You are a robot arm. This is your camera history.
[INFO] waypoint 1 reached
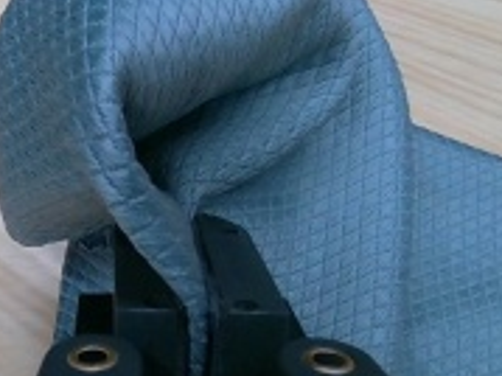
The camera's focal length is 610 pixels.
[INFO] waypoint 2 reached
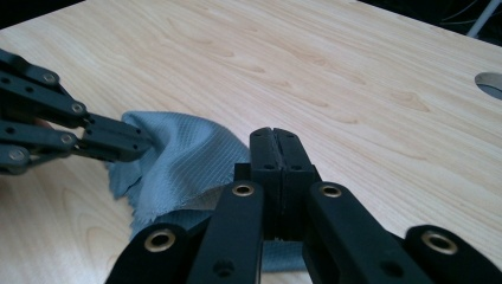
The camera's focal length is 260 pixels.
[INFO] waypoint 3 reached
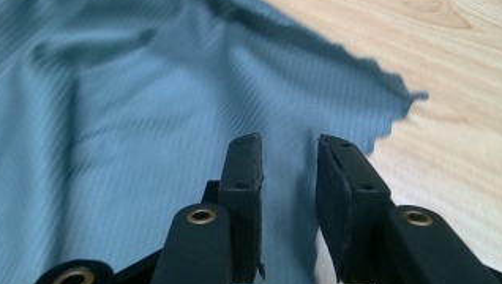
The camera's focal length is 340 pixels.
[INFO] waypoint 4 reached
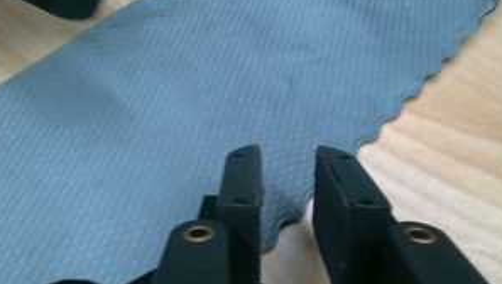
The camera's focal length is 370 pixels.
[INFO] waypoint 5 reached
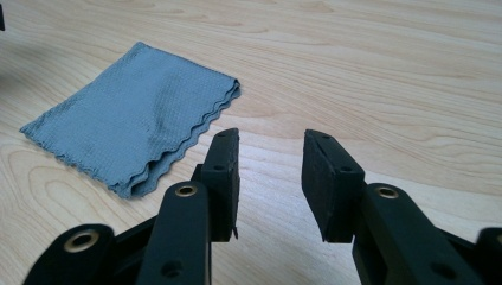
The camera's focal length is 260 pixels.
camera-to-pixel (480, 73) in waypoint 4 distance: 147 millimetres
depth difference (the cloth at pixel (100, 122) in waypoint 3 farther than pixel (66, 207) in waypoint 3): 32 millimetres
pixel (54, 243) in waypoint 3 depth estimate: 114 millimetres
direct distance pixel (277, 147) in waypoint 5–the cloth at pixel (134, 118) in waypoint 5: 115 millimetres
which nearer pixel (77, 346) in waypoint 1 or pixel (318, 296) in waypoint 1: pixel (77, 346) in waypoint 1
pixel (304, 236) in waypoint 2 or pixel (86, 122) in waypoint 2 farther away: pixel (86, 122) in waypoint 2
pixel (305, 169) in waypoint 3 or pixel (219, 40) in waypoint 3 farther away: pixel (219, 40) in waypoint 3
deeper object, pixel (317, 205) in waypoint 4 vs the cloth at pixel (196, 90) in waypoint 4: the cloth at pixel (196, 90) in waypoint 4
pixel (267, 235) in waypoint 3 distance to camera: 121 millimetres
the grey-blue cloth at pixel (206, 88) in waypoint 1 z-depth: 95 millimetres
